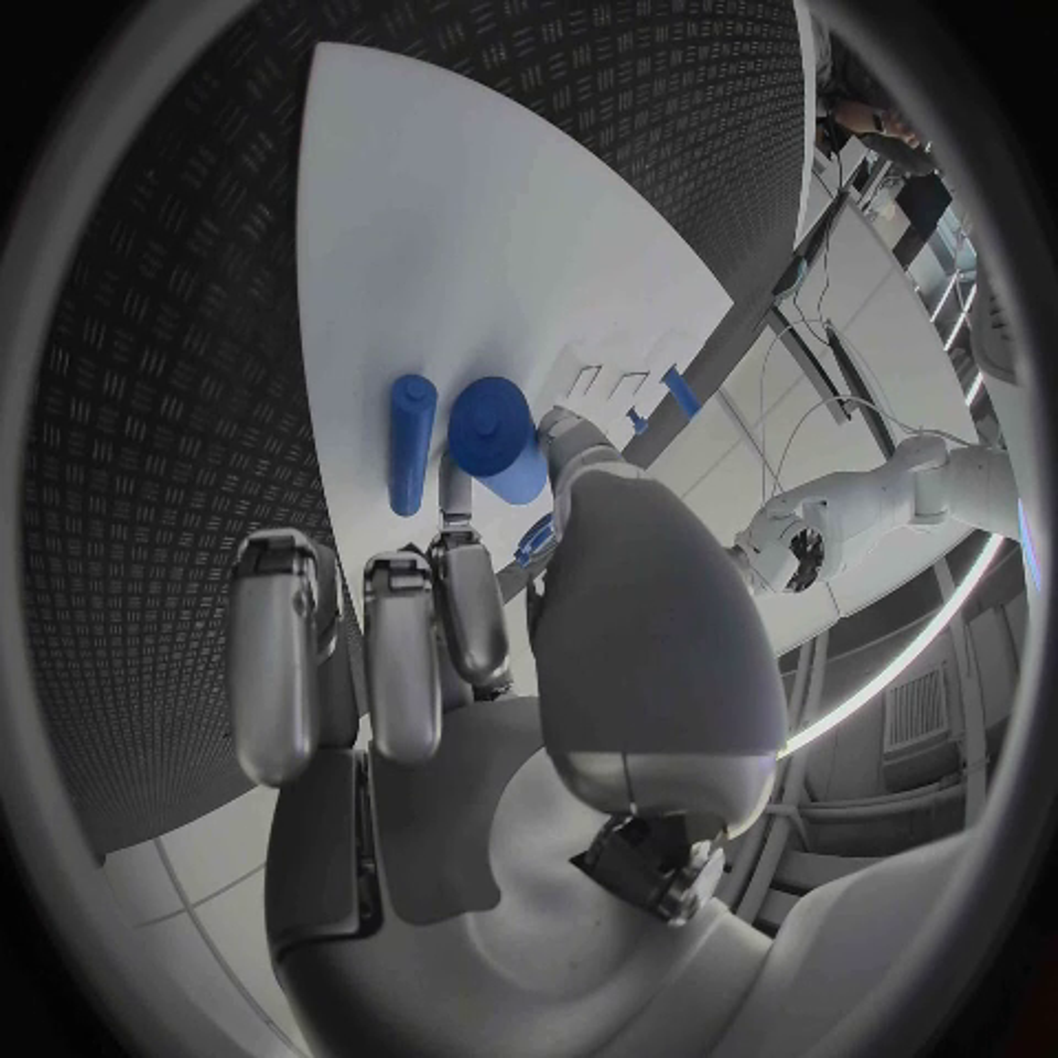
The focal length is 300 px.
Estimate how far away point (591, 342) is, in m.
0.139
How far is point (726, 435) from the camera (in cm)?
131.5
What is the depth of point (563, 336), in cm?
12.2
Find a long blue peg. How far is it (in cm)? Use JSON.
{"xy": [413, 441], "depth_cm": 8.6}
